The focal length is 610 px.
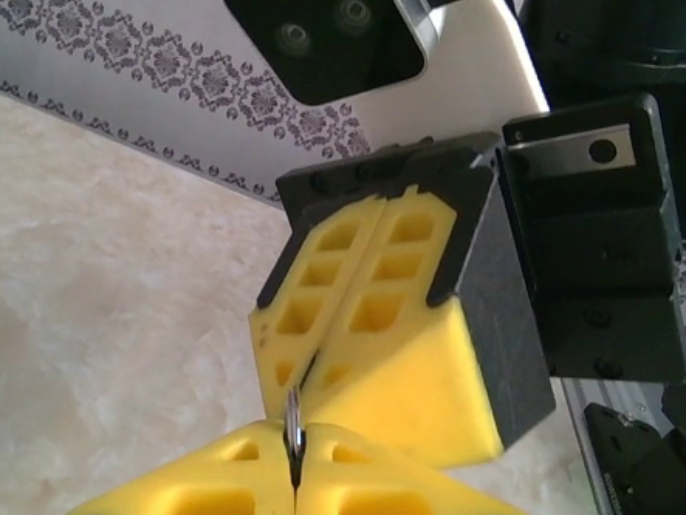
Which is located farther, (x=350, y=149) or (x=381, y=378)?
(x=350, y=149)

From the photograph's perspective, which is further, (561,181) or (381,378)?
(561,181)

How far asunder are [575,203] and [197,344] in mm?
343

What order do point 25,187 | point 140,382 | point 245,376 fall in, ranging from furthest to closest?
1. point 25,187
2. point 245,376
3. point 140,382

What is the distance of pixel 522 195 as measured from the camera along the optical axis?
0.507 feet

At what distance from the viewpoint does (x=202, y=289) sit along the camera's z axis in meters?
0.494

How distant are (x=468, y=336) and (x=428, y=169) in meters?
0.050

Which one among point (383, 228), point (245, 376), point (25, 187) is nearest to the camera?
point (383, 228)

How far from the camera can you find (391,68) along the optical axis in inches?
5.76

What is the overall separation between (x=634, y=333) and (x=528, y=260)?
2.9cm

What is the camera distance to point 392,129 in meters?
0.172

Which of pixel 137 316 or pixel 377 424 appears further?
pixel 137 316

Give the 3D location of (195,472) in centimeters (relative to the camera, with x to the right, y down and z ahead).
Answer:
(-1.8, 2.6, 7.5)

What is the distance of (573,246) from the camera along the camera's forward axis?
151mm

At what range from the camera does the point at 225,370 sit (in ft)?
1.426

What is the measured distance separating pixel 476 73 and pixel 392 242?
52 millimetres

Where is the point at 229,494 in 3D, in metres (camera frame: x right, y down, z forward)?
(-0.013, 0.028, 0.072)

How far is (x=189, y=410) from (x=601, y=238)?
0.313 m

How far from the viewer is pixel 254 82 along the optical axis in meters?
0.670

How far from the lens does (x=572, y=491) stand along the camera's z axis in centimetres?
47.7

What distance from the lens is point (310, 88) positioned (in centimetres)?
15.6

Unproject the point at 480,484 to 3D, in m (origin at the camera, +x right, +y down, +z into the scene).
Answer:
(0.096, 0.161, 0.445)

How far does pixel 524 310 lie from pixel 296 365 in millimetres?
51
